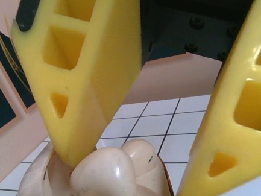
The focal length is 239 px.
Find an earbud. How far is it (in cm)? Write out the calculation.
Pixel: (109, 186)
Edge pixels: (70, 189), (136, 185)
Span in the image = √((136 - 70)² + (189 - 185)²) = 66 px
True span ≈ 1.7 cm
Distance = focal length · true span / span in the image = 239 · 1.7 / 66 = 6.2 cm
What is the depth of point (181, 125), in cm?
57.8
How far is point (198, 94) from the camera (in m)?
0.74
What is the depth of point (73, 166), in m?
0.07
